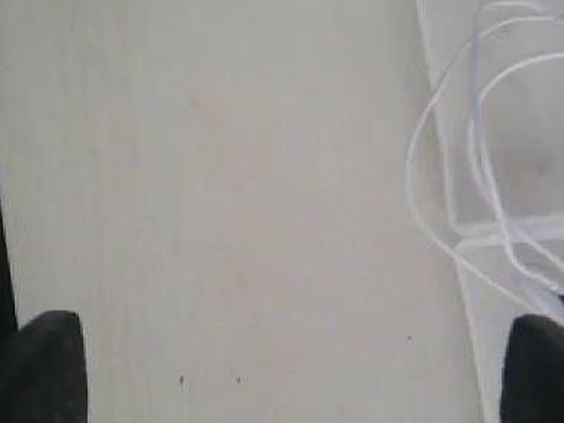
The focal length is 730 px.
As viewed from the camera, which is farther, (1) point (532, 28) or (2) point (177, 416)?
(2) point (177, 416)

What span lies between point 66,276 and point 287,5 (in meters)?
0.118

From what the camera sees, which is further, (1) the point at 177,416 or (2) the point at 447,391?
(1) the point at 177,416

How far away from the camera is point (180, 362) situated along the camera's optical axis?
0.798 feet

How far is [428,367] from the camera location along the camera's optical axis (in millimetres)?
223

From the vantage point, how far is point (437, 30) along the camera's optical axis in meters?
0.217

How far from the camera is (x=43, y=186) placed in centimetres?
25.4

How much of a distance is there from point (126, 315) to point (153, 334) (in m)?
0.011

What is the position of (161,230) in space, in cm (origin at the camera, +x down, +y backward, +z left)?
(0.6, -24.3, 4.0)

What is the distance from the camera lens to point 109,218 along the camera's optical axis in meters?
0.248

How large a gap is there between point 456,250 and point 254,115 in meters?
0.076

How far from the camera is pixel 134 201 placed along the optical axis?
245mm

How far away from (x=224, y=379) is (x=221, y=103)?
3.50 inches

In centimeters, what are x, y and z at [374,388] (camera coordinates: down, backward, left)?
(5.4, -22.7, -2.8)

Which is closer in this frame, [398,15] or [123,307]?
[398,15]

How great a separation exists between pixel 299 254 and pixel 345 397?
46 mm

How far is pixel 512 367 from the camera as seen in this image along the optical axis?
116 mm

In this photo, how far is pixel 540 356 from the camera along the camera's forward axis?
0.345 feet

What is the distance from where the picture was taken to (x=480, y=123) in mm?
215

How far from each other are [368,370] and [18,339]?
0.461 feet

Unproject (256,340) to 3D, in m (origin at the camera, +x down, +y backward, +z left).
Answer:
(0.041, -0.236, 0.008)
